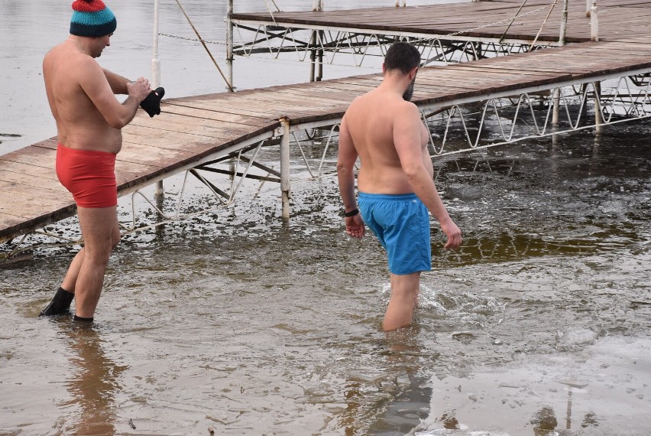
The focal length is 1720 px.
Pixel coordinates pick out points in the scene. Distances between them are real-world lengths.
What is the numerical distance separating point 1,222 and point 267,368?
3.73m

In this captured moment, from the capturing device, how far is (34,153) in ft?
54.3

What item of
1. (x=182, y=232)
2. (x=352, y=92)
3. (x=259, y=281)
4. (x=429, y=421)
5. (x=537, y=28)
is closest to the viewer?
(x=429, y=421)

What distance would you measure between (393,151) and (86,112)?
186 cm

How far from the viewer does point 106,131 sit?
1055 cm

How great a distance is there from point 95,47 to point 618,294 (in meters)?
5.04

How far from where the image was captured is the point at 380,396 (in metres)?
9.37

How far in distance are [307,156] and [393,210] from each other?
15563 millimetres

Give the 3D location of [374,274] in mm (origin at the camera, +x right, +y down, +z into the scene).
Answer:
(418, 483, 14609)

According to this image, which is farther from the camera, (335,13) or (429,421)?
(335,13)

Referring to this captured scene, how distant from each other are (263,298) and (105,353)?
293cm

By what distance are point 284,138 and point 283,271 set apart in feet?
10.3

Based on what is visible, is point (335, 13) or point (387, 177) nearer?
point (387, 177)

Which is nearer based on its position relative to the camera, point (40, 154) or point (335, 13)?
point (40, 154)

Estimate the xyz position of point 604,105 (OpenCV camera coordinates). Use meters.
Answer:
(5.72, -2.32, 35.37)

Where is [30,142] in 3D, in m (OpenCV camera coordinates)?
(-4.50, -1.15, 26.31)

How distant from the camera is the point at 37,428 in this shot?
27.1ft

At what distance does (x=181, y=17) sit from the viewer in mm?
65875

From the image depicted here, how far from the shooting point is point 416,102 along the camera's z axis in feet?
62.2

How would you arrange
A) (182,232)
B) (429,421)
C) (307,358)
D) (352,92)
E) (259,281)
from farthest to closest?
(352,92) → (182,232) → (259,281) → (307,358) → (429,421)

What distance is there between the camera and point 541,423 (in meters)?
8.91

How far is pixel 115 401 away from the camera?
29.4 ft

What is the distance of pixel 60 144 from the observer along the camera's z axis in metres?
10.6
